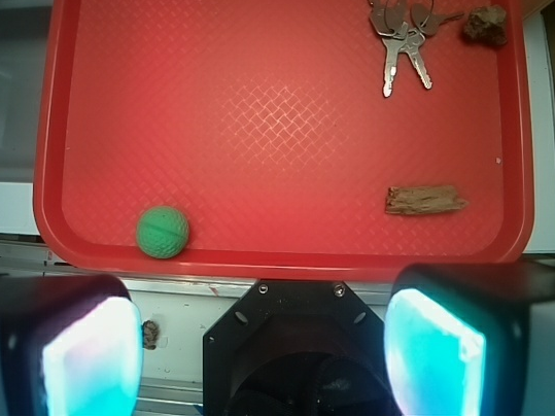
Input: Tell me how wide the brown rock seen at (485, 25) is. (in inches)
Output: 1.3 inches.
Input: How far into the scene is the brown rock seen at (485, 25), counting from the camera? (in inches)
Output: 10.4 inches.
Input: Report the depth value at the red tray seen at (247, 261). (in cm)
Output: 27.4 centimetres.
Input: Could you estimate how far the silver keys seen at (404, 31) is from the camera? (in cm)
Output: 29.1 centimetres.
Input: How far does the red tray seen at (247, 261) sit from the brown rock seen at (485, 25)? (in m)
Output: 0.275 metres.
